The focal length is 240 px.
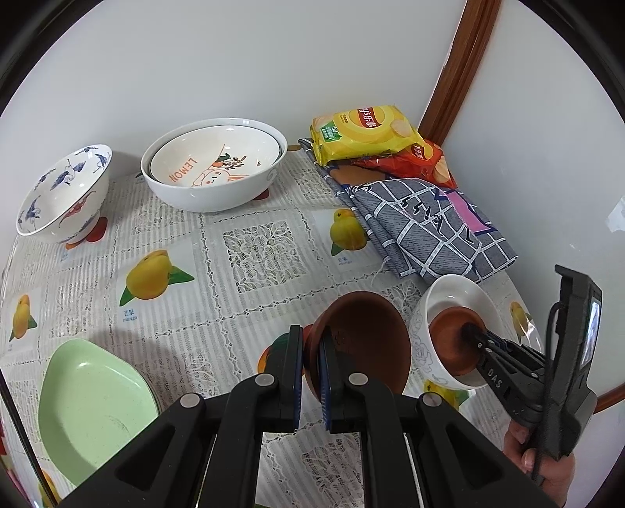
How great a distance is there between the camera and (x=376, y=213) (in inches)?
10.88

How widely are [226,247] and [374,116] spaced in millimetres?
313

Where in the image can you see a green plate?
[89, 410]

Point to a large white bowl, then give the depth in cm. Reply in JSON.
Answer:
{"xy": [214, 195], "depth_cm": 22.8}

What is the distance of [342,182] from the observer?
0.348m

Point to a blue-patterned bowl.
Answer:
(62, 195)

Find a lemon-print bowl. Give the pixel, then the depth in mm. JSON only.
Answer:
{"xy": [214, 164], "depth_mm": 320}

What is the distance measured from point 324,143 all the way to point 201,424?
1.217 feet

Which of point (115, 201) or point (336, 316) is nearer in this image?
point (336, 316)

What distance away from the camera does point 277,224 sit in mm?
282

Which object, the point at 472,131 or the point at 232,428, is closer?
the point at 232,428

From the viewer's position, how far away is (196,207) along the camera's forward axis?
24.3cm

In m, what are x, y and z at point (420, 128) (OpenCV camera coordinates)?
(0.294, -0.379, 0.503)

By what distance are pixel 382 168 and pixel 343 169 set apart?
0.075 m

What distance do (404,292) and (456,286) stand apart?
64 mm

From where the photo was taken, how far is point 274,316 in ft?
0.747

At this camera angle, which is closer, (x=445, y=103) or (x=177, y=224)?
(x=177, y=224)

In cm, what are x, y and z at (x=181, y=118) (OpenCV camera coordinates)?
(-20.2, -24.6, 28.6)

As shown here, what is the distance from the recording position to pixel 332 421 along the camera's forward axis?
6.3 centimetres

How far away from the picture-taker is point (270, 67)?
0.279m

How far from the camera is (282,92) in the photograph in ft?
1.072
